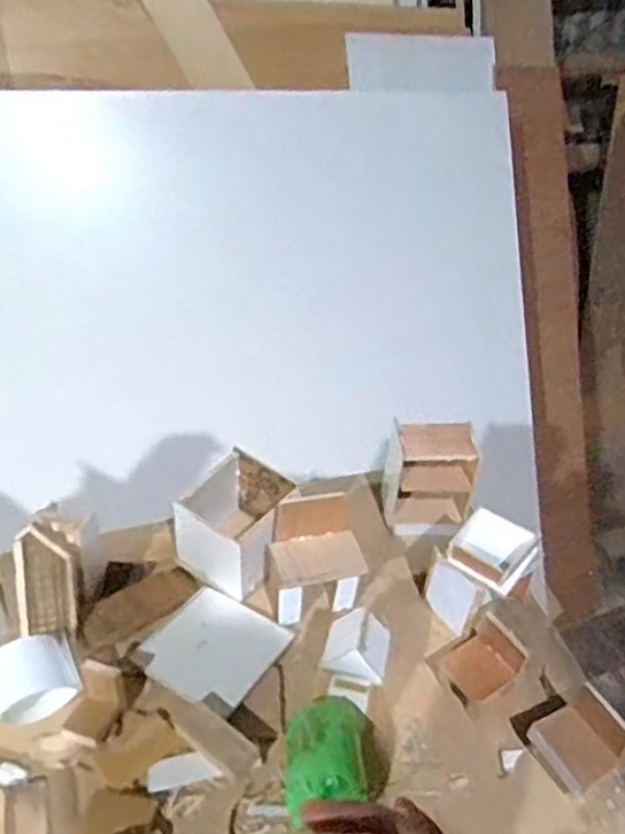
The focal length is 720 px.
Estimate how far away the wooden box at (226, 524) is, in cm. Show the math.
Edge pixels: (259, 460), (199, 580)
True size ~ 12.7 cm
Size in pixels = sqrt((259 - 199)**2 + (580 - 460)**2) = 134 px
Distance = focal length * true size / size in pixels = 720 * 12.7 / 134 = 68.2 cm
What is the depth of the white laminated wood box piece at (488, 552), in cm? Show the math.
Edge pixels: (460, 526), (531, 573)
True size ~ 7.7 cm
Size in pixels = sqrt((531 - 460)**2 + (573 - 526)**2) = 85 px
Distance = focal length * true size / size in pixels = 720 * 7.7 / 85 = 65.2 cm
